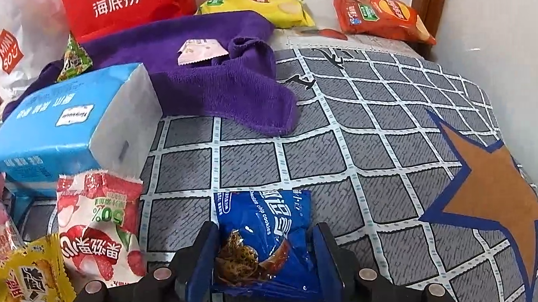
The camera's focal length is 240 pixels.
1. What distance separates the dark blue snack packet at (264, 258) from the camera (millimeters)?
Estimated at 105mm.
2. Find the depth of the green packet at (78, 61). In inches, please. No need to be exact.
Its depth is about 10in.
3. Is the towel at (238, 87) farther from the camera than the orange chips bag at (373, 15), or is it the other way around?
The orange chips bag.
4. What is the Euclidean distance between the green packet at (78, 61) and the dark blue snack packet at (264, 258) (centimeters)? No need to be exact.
37cm or so.
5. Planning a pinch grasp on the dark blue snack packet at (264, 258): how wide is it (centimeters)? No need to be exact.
Looks like 4cm.
